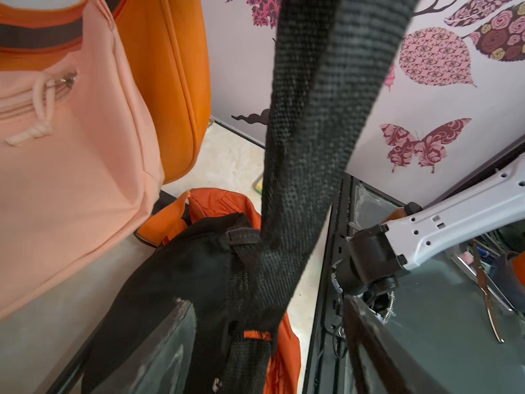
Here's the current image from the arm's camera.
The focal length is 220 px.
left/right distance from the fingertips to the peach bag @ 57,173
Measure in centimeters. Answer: Left 13.9 centimeters
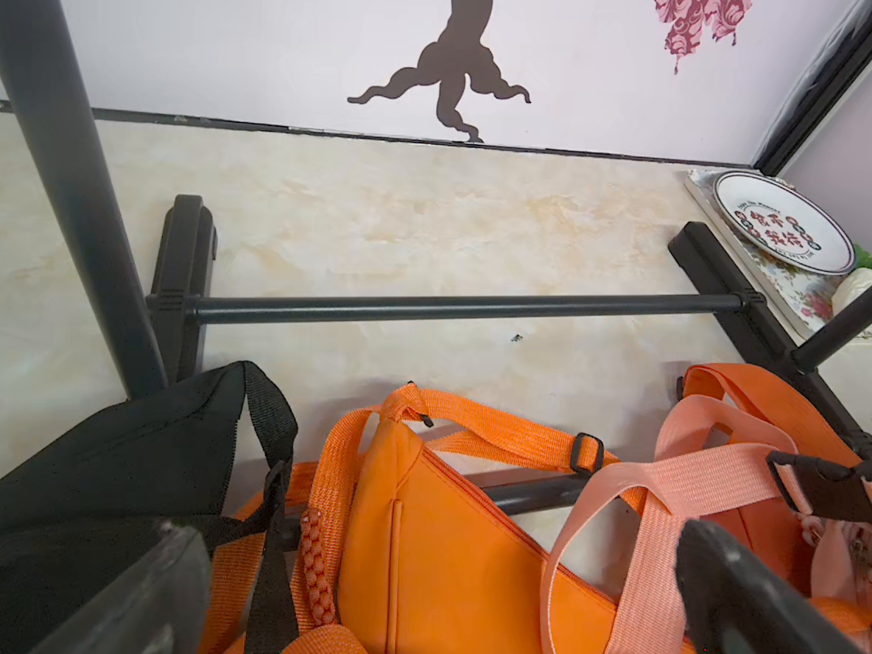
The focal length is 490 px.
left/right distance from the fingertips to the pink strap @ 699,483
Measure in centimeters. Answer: Right 17.8 centimeters
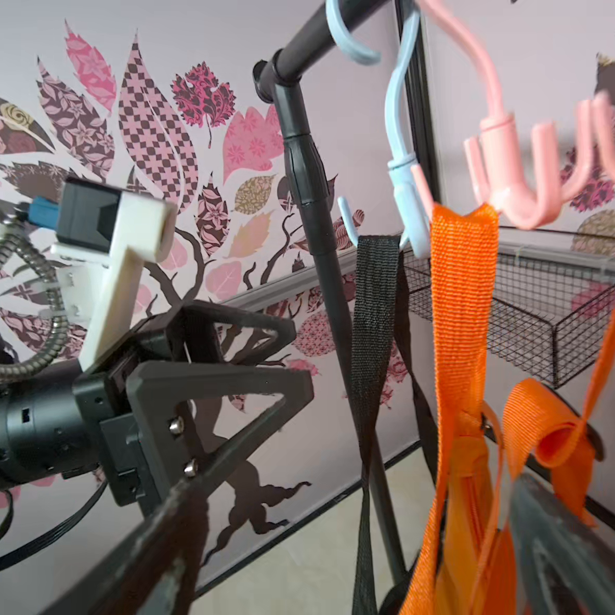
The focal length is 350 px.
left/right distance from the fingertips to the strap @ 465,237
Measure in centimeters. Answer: Right 3.9 centimeters
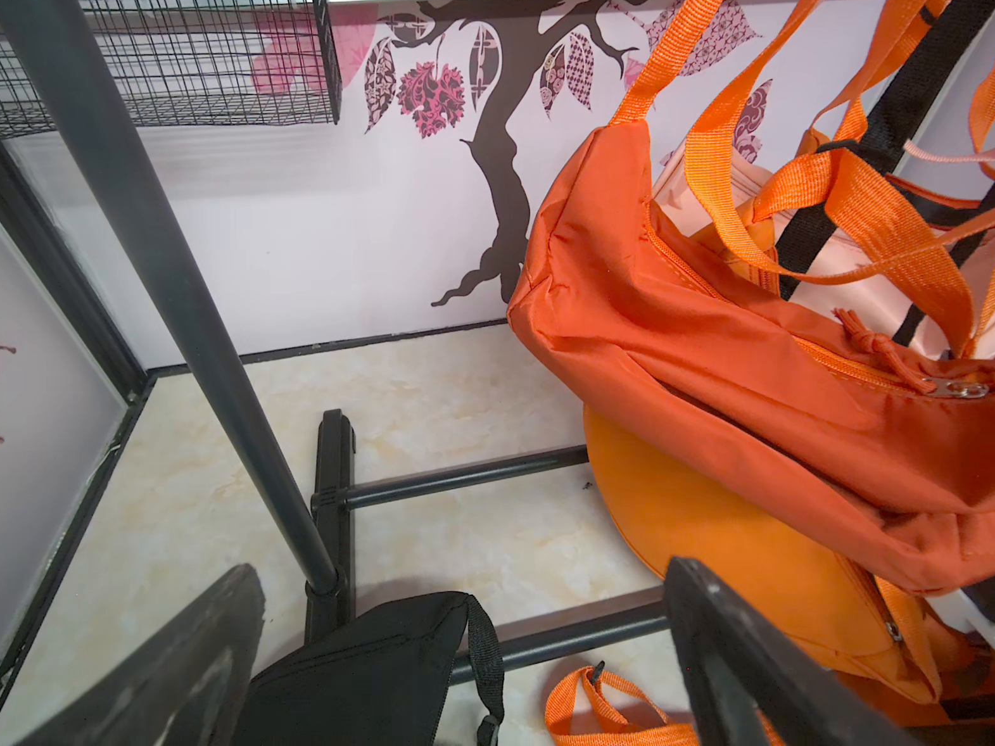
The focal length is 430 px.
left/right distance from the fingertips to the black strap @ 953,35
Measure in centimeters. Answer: Right 26.1 centimeters
